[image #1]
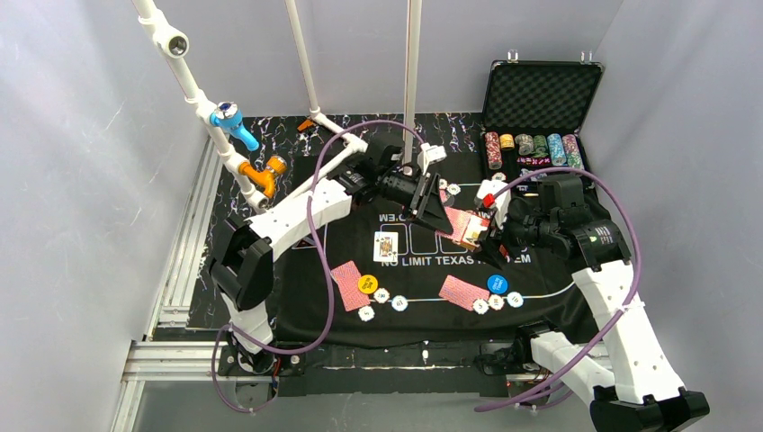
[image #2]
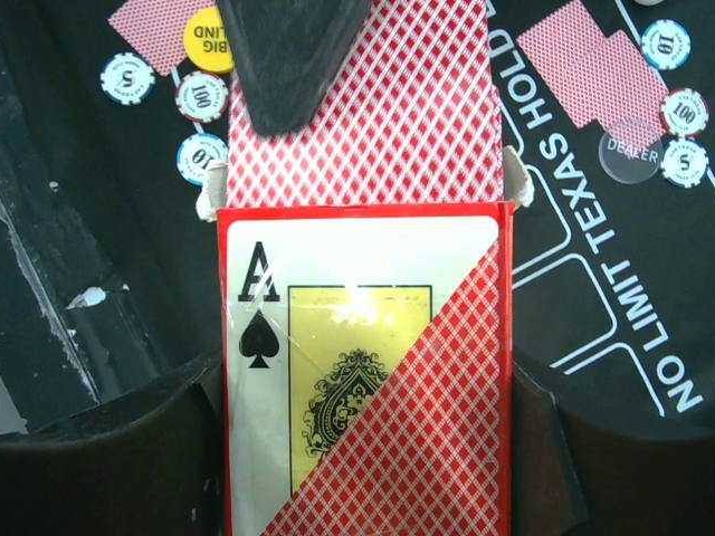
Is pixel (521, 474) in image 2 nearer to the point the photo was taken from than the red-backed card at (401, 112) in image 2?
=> Yes
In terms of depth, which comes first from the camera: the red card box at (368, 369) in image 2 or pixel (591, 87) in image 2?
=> Going with the red card box at (368, 369) in image 2.
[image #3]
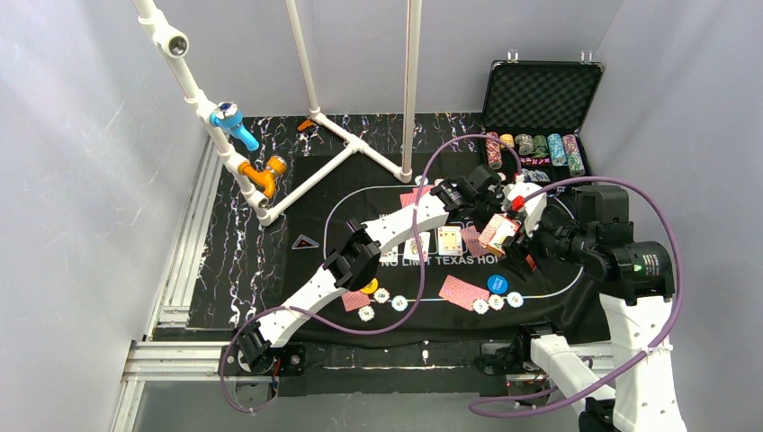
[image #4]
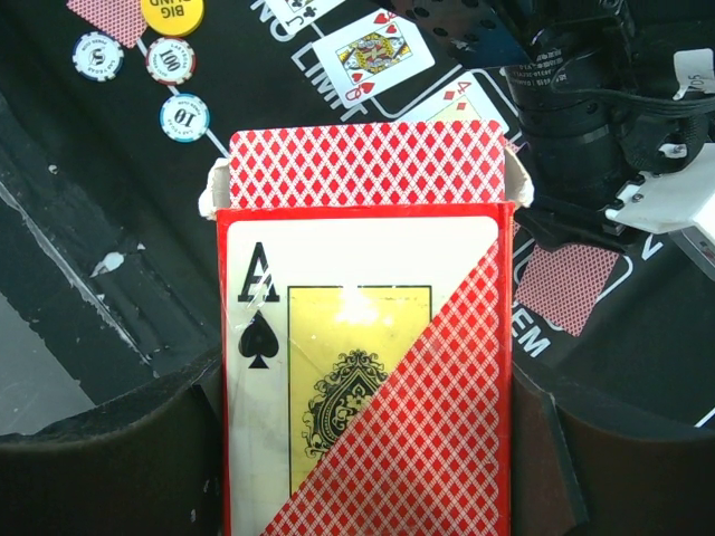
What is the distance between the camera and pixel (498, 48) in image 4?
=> 203 mm or so.
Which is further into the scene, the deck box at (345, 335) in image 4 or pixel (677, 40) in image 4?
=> Pixel (677, 40) in image 4, I'd say.
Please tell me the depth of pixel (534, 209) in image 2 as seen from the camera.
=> The camera is 374 mm from pixel (534, 209) in image 2.
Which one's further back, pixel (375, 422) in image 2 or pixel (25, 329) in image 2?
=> Pixel (25, 329) in image 2, it's more distant.
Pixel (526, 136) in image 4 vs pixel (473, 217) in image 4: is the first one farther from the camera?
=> Yes
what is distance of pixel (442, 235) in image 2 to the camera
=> Somewhere near 102 mm.
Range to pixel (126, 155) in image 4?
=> Maybe 405 mm.
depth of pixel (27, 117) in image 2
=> It's about 374 mm away.
